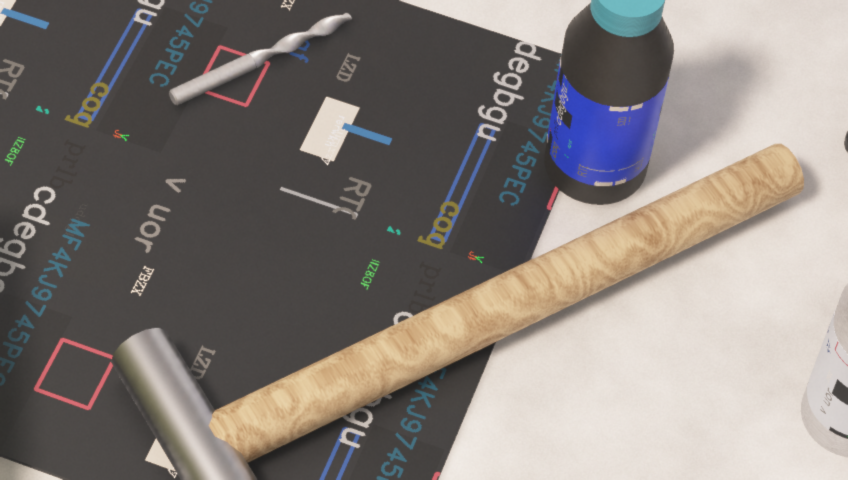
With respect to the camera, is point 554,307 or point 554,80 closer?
point 554,307

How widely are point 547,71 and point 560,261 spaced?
0.123 m

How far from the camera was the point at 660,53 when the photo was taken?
1015 millimetres

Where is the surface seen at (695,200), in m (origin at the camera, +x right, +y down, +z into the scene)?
(0.118, -0.017, 1.061)

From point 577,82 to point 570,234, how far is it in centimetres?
8.5

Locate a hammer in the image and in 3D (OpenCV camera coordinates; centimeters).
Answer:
[436, 328], at (0.5, 3.7, 101.8)

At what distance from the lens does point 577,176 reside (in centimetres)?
107.4

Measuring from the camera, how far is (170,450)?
0.988 m

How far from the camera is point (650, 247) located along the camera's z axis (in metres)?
1.052

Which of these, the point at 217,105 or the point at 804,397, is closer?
the point at 804,397

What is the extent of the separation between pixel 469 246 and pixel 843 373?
181 millimetres

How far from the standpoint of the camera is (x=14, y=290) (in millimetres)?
1047

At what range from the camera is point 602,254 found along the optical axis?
1.044 meters

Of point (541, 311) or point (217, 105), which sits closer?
point (541, 311)

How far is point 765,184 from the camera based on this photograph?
1.071 meters

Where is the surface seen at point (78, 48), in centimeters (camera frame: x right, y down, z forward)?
(-15.9, -8.8, 112.0)

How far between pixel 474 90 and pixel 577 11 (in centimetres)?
7.1

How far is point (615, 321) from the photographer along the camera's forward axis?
41.66 inches
